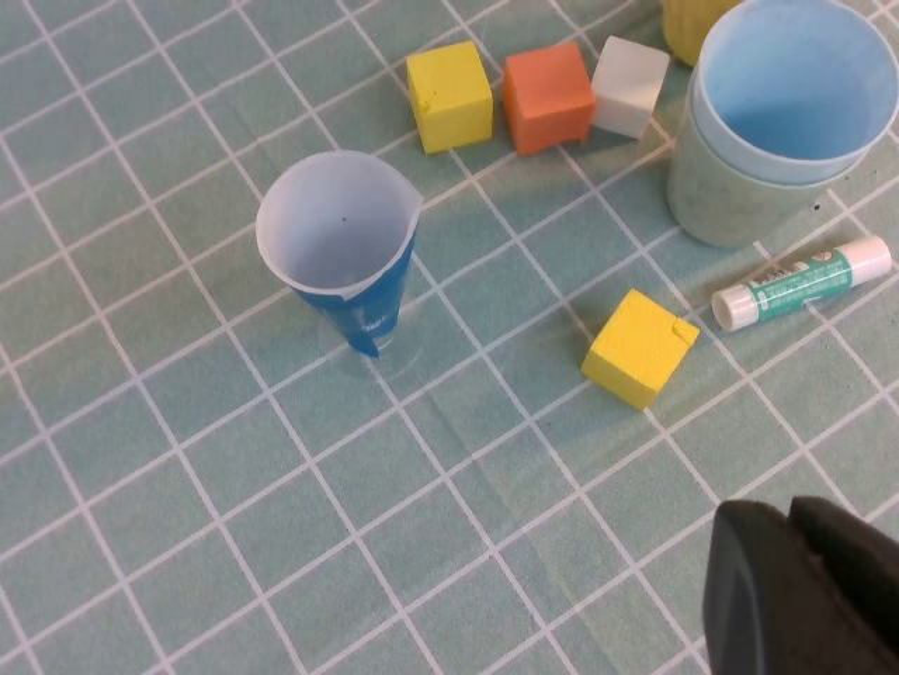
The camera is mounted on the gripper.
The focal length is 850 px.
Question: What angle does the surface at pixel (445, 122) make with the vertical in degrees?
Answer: 2

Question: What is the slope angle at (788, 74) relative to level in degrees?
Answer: 85

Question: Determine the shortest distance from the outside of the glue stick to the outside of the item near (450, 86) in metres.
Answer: 0.135

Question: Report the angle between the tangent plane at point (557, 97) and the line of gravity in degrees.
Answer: 89

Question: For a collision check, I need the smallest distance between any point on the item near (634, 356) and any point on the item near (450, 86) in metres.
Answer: 0.113

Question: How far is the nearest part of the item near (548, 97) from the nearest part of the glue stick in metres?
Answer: 0.101

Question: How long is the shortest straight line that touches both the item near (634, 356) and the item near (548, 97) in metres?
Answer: 0.092

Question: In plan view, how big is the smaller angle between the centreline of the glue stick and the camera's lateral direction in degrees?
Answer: 22

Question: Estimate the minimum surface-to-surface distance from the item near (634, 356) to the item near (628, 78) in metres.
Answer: 0.096

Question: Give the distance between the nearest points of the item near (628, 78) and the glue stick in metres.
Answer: 0.092

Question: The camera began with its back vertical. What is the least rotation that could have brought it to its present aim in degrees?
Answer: 72

